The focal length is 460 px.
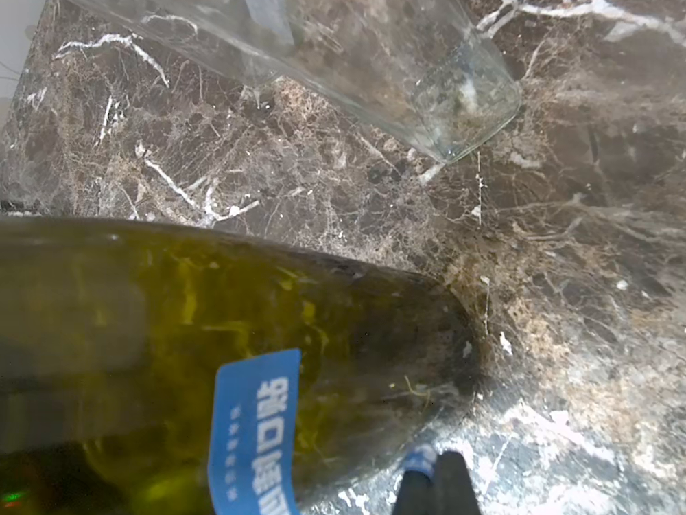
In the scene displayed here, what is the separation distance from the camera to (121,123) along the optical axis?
448 mm

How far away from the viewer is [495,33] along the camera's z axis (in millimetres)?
218

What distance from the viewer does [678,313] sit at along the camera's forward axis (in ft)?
0.53

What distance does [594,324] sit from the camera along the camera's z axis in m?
0.18

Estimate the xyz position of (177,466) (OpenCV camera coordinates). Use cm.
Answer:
(-3.0, 3.6, 9.9)

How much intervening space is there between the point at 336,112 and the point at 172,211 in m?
0.17

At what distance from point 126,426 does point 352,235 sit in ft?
0.61

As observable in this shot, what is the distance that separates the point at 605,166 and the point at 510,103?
5.3 cm

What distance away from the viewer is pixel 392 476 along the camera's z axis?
23.7cm

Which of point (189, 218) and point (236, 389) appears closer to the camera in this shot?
point (236, 389)

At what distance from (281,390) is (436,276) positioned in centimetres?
13.6

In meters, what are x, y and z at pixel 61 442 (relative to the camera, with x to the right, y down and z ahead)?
(-0.045, 0.028, 0.089)

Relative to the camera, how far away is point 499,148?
0.700ft

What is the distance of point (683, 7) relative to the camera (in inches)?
6.44

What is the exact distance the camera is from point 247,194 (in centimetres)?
33.0

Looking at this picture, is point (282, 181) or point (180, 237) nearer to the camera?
point (180, 237)

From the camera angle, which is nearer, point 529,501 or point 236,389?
point 236,389
